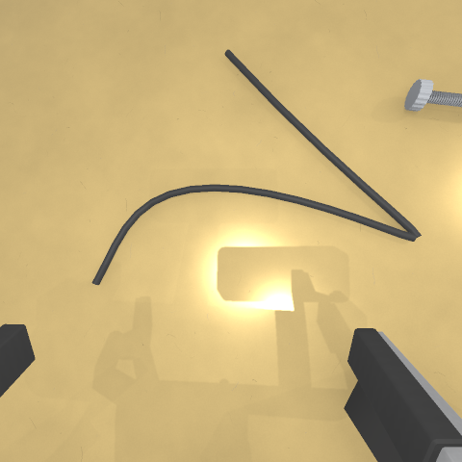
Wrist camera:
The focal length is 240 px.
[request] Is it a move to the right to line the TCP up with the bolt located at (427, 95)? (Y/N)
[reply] Y
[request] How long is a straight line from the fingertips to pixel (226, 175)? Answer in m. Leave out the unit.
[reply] 0.131
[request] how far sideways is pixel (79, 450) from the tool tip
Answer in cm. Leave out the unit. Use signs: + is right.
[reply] -8.9
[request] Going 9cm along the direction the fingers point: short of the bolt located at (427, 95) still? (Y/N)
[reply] Y
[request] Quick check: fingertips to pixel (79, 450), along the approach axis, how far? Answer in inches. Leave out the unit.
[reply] 1.8
